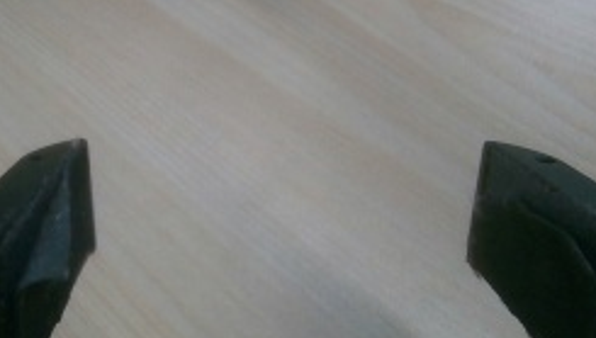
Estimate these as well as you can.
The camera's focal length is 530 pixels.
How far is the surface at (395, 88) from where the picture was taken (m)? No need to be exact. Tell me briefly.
The distance between the lens and the surface at (395, 88) is 0.19 m.
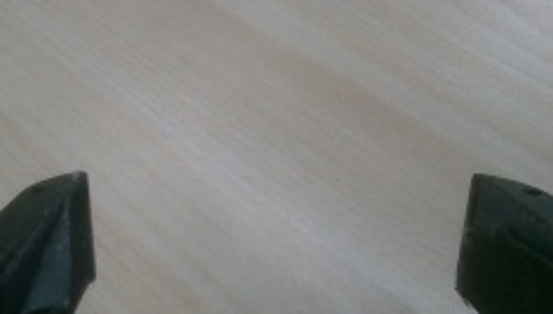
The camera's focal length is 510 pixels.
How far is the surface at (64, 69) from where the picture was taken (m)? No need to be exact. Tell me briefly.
The distance between the lens and the surface at (64, 69) is 0.18 m.
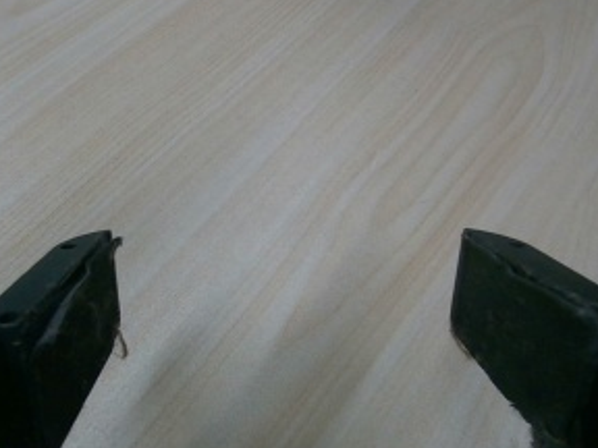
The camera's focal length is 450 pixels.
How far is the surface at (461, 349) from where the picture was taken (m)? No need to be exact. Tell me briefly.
The distance between the lens and the surface at (461, 349) is 0.14 m.
